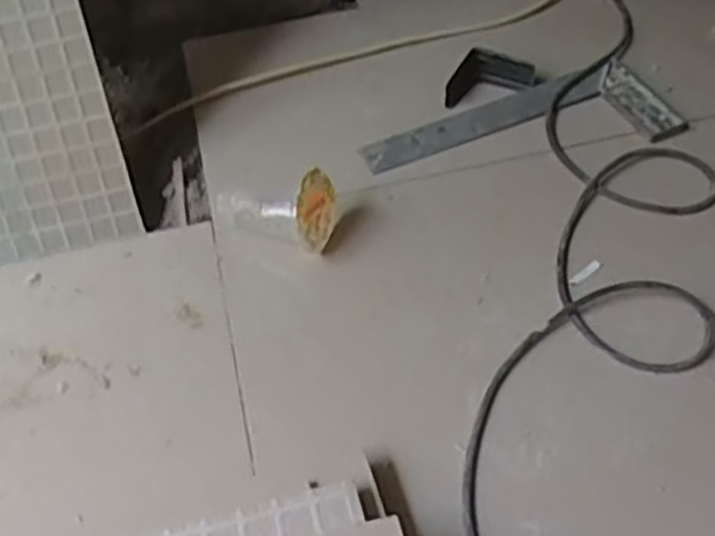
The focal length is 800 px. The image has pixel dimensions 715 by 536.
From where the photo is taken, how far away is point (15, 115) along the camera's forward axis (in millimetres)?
735

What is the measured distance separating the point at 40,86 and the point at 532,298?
48.1 centimetres

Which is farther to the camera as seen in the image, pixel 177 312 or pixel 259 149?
pixel 259 149

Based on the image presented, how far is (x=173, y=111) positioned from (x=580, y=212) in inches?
17.20

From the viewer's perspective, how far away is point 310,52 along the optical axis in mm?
1020

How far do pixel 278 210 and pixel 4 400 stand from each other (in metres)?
0.276

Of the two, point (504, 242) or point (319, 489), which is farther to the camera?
point (504, 242)

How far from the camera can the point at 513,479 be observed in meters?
0.584

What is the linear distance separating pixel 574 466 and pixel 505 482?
52mm

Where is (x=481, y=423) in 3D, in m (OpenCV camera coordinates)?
(0.095, 0.119, 0.610)

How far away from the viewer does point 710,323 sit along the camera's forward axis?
63.7cm

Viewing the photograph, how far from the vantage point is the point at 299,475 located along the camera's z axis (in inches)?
23.34

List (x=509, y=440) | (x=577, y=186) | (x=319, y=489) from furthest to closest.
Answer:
(x=577, y=186)
(x=509, y=440)
(x=319, y=489)

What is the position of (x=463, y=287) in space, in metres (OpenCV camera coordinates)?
(0.092, 0.017, 0.693)

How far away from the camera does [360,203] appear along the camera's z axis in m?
0.755

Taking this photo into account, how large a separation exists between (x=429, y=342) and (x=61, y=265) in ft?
1.128

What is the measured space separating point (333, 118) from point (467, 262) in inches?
8.81

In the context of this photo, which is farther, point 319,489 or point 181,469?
point 181,469

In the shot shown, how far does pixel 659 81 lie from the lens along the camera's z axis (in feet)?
2.703

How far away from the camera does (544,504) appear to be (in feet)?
1.873

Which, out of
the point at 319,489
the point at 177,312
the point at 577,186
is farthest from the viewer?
the point at 577,186

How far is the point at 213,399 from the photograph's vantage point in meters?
0.645

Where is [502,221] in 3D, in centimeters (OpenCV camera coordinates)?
(13.3, -4.3, 73.2)
